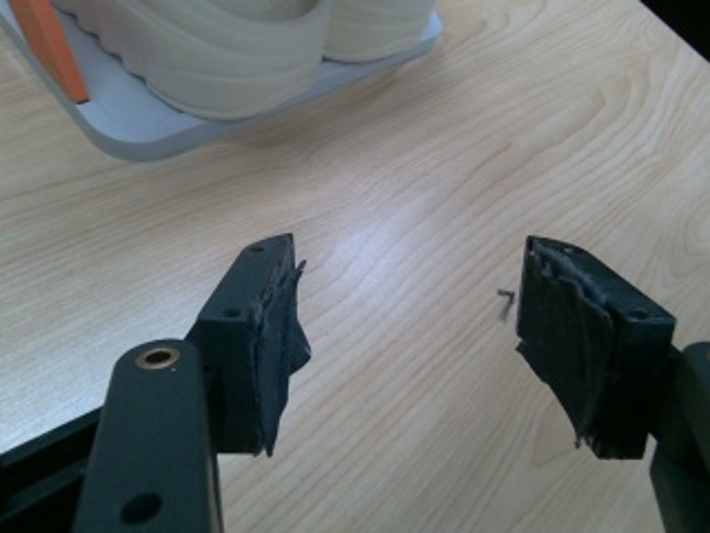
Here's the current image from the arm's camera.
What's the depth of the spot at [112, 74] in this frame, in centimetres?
22.1

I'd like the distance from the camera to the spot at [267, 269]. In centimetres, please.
9.1

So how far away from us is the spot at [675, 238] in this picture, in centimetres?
32.1

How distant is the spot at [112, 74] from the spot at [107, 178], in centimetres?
5.3

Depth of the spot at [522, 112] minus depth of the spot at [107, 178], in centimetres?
12.5

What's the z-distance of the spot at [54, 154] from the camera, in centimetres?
20.4

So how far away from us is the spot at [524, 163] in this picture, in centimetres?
30.5

